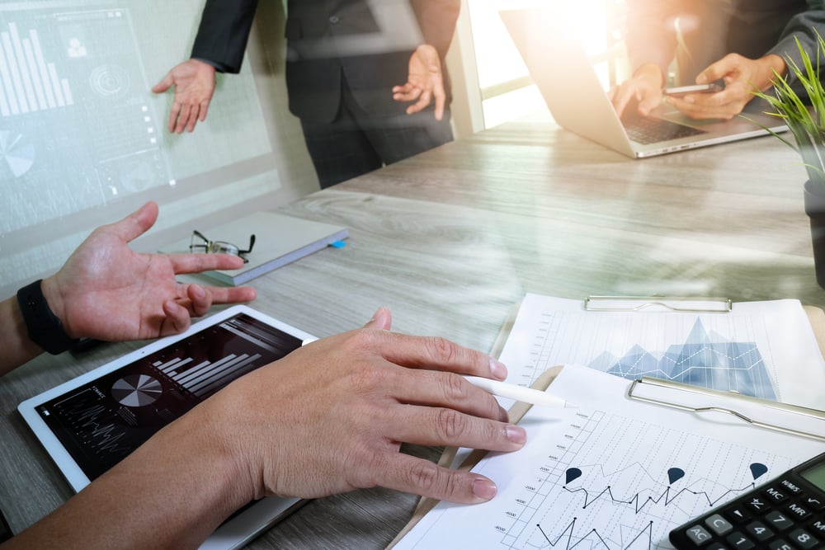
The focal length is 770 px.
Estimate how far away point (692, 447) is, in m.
0.431
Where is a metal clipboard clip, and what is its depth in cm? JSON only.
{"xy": [658, 304], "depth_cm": 55.8}
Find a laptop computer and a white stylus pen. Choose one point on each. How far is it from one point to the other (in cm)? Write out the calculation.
Laptop computer: at (596, 106), depth ≈ 84.3 cm
White stylus pen: at (506, 390), depth ≈ 46.5 cm
Offset across the image ≈ 29.1 cm
Depth offset = 84.3 − 46.5 = 37.8 cm
Total distance = √(offset across the image² + depth offset²) = √(29.1² + 37.8²) = 47.7 cm
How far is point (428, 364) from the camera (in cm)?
48.6
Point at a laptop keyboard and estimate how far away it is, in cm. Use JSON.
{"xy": [657, 130], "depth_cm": 90.2}
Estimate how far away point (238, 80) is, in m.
1.190
